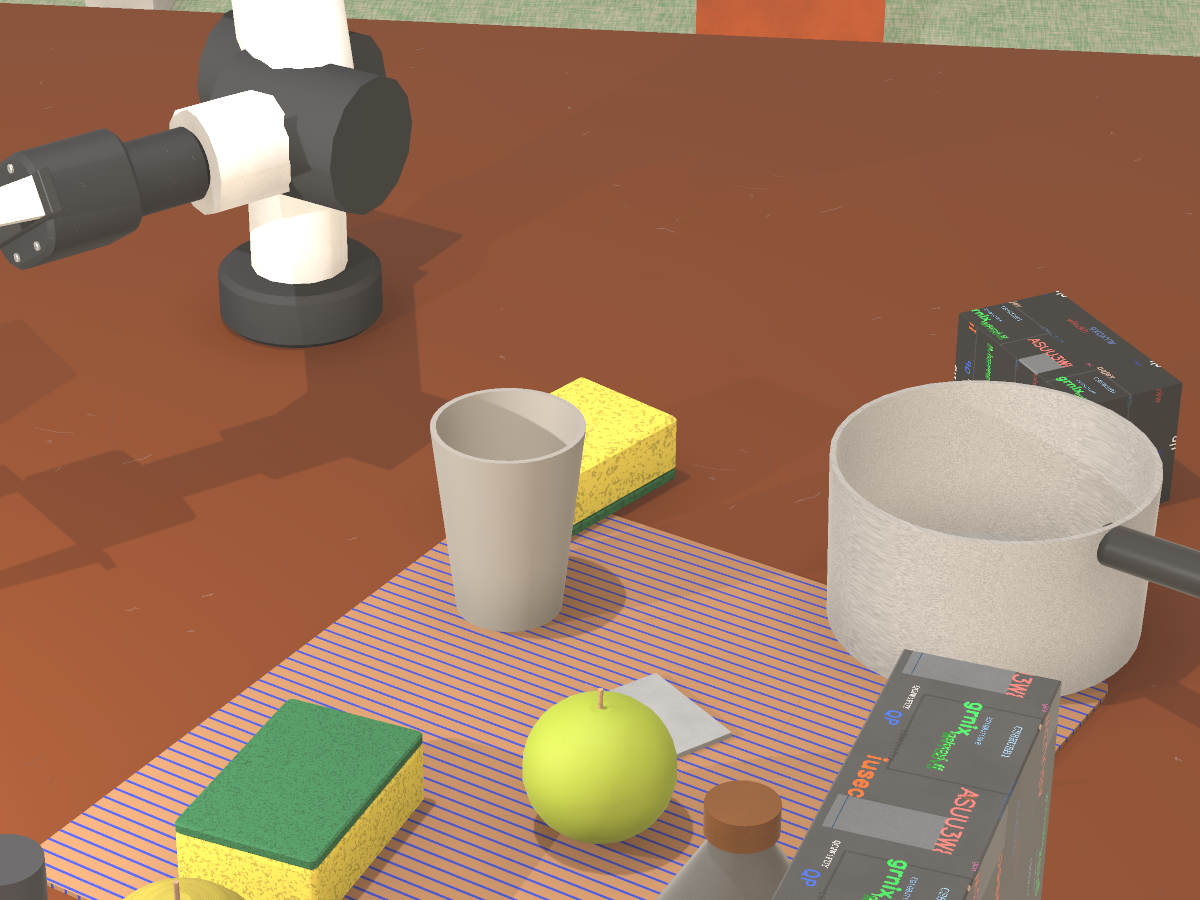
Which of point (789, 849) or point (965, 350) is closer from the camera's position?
point (789, 849)

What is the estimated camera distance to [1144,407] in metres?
1.738

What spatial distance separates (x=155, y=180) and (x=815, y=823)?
0.757m

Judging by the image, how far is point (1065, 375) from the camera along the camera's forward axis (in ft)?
5.734

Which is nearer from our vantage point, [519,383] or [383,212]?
[519,383]

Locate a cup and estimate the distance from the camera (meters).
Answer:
(508,502), 1.603 meters

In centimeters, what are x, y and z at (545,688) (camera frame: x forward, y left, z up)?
(160.7, 2.8, -12.1)

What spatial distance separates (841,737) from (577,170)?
27.32 inches

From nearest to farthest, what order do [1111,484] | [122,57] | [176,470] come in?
[1111,484] < [176,470] < [122,57]

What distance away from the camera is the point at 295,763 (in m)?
1.479

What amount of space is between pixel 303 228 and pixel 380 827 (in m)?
0.541

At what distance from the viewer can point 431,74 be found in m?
2.309

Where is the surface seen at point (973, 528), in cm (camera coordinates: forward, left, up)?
(173.7, -20.5, -4.3)

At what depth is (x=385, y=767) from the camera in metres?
1.477

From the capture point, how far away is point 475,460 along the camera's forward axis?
1.592m

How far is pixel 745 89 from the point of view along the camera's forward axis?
2290 mm

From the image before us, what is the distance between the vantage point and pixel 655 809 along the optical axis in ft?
4.826

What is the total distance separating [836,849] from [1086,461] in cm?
72.1
